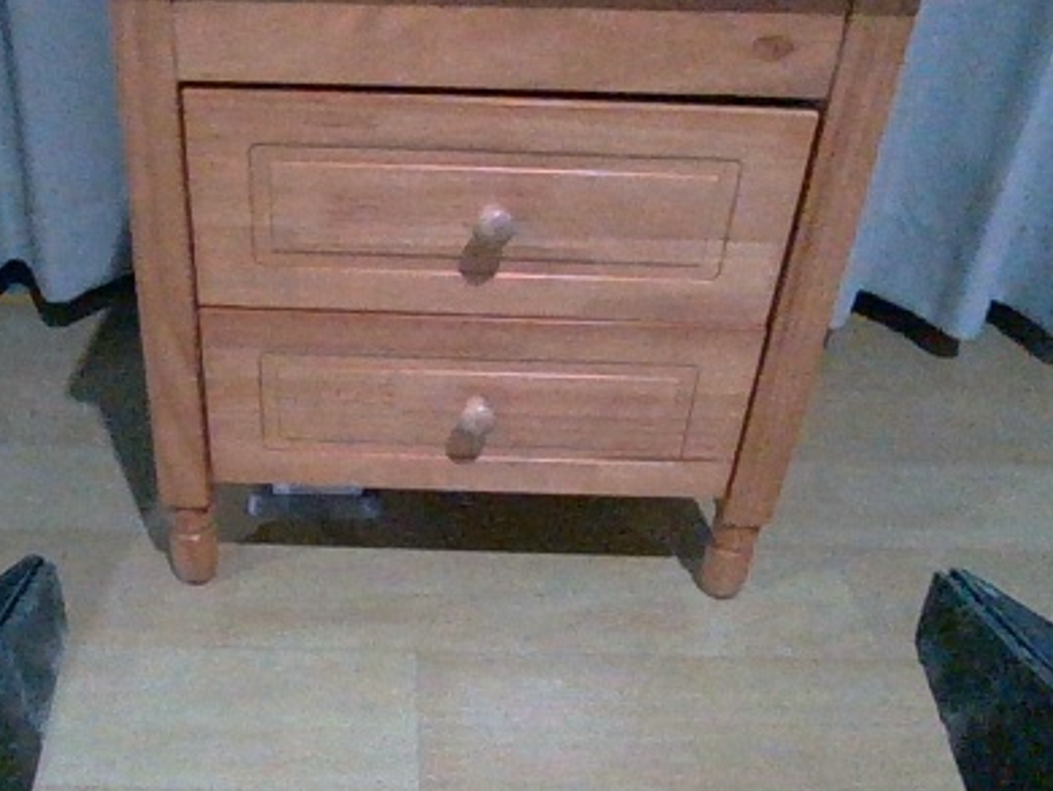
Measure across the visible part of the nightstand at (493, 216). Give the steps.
True span ~ 42.5 cm
Opposite edges: (133, 206), (854, 228)
Apparent span = sqrt((854 - 133)**2 + (228 - 206)**2) = 721 px
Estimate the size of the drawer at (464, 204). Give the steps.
True span ~ 35.7 cm
Opposite edges: (189, 194), (793, 218)
Apparent span = sqrt((793 - 189)**2 + (218 - 194)**2) = 604 px
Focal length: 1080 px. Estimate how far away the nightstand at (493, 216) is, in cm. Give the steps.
Depth = focal length * true span / apparent span = 1080 * 42.5 / 721 = 63.7 cm
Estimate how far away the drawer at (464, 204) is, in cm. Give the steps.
Depth = focal length * true span / apparent span = 1080 * 35.7 / 604 = 63.8 cm
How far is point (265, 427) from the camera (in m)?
0.728
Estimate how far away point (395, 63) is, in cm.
58.7
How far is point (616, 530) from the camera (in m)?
0.900
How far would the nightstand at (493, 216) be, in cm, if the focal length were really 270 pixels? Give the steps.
Depth = focal length * true span / apparent span = 270 * 42.5 / 721 = 15.9 cm
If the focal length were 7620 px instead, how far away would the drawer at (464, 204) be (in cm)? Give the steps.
Depth = focal length * true span / apparent span = 7620 * 35.7 / 604 = 450.4 cm
